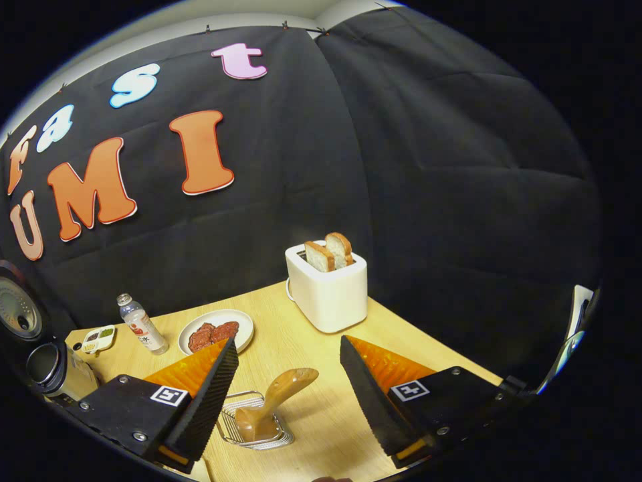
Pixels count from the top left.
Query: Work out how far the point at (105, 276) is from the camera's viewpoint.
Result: 0.428 metres
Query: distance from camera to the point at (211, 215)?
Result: 0.586 metres
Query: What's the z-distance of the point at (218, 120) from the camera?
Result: 0.510 metres
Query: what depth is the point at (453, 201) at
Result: 0.533 metres
